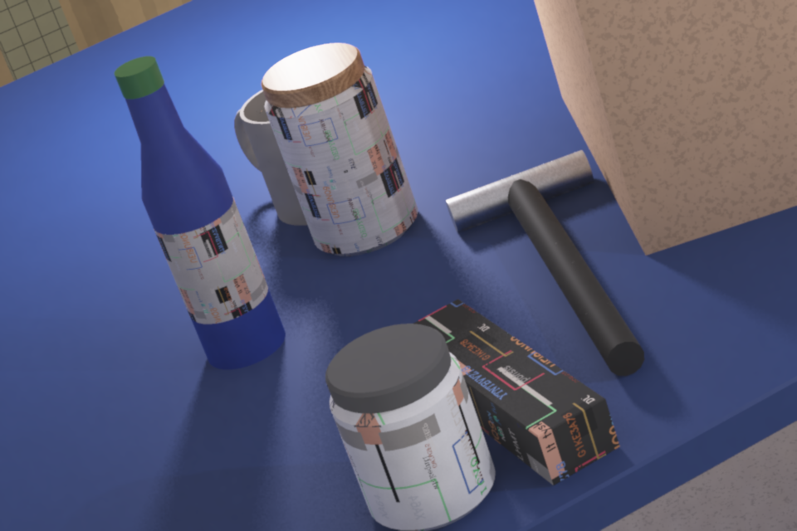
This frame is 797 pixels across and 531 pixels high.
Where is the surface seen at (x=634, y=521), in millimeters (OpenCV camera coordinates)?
(307, 333, 2550)

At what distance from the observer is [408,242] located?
1498 mm

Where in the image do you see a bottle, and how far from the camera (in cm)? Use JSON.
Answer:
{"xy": [199, 228], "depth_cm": 135.5}

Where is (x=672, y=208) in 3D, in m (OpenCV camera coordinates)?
(0.190, -0.039, 1.360)

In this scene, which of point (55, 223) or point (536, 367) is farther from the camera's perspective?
point (55, 223)

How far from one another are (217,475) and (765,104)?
44.7 centimetres

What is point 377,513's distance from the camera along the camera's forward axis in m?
1.18

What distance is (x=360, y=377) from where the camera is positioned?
1141 millimetres

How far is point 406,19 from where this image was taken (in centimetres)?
190.2

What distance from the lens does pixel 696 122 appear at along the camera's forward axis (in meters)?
1.33

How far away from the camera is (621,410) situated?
1219mm

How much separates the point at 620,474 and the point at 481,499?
84mm

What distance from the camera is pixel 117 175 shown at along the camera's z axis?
5.849 feet

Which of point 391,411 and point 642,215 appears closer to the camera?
point 391,411

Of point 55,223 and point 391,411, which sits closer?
point 391,411

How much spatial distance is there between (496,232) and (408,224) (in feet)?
0.25

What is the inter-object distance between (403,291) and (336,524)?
0.893ft

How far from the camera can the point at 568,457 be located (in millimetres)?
1169
